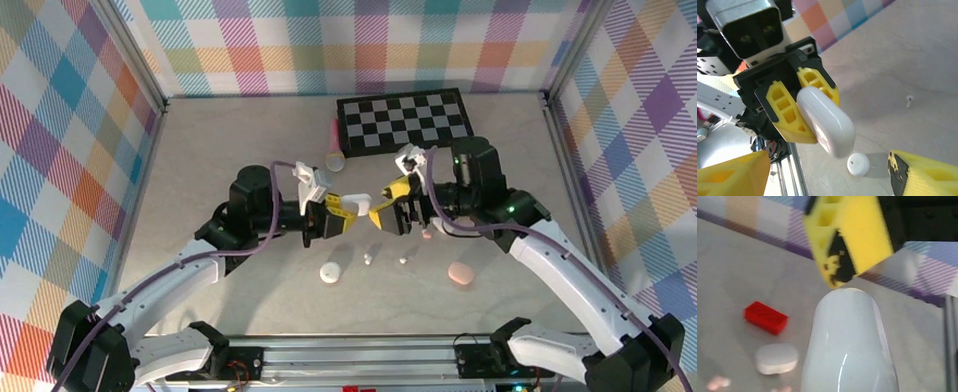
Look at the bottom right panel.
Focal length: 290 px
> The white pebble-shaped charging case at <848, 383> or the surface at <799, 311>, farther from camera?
the surface at <799, 311>
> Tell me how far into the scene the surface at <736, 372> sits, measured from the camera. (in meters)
roughly 0.394 meters
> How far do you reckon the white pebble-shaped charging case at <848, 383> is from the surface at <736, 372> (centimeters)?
roughly 37.6 centimeters
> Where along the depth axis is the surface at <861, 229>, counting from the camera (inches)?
roughly 5.5 inches
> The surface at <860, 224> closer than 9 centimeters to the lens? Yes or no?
no
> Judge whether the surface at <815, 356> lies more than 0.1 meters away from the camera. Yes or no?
no
